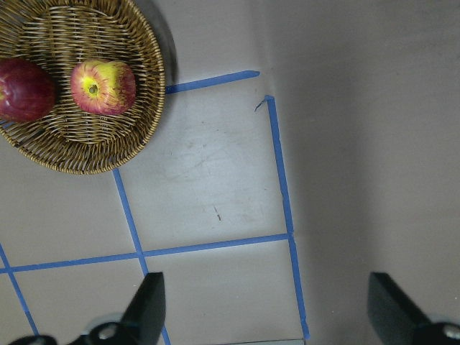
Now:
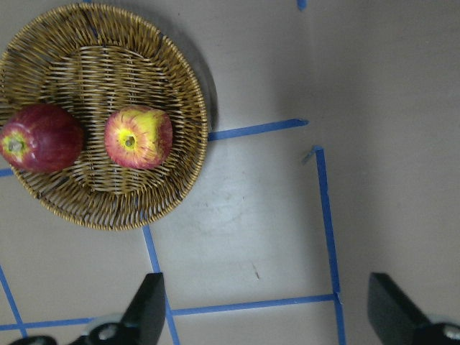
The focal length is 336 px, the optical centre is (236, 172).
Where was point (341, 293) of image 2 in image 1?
[294, 232]
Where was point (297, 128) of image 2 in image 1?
[248, 79]
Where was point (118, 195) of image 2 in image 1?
[90, 145]
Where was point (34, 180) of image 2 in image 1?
[13, 131]
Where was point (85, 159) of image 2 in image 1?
[59, 112]
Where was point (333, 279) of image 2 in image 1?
[286, 220]
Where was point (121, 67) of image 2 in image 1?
[88, 25]
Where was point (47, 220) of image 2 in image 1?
[28, 170]
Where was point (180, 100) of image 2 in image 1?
[141, 55]
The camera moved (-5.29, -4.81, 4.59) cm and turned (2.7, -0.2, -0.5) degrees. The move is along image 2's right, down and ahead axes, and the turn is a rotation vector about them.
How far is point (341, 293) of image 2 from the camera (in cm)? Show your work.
Same point in image 1: (294, 232)
Lens distortion: small
With the camera's turn undone = (294, 232) rotated by (-2.7, 0.2, 0.5) degrees = (295, 249)
Shift in x = 295 − 341 = -46 px
Pixels from centre = 295 − 236 = 59 px
Depth = (focal length × move right − pixels from centre × move ahead) / shift = (336 × (-5.29) − 59 × 4.59) / (-46) = (-1777.44 − 270.81) / (-46) = -2048.25 / (-46) = 44.5 cm
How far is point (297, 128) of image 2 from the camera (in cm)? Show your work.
Same point in image 1: (248, 79)
Lens distortion: small
With the camera's turn undone = (248, 79) rotated by (-2.7, 0.2, 0.5) degrees = (250, 96)
Shift in x = 250 − 297 = -47 px
Pixels from centre = 250 − 236 = 14 px
Depth = (focal length × move right − pixels from centre × move ahead) / shift = (336 × (-5.29) − 14 × 4.59) / (-47) = (-1777.44 − 64.26) / (-47) = -1841.7 / (-47) = 39.2 cm
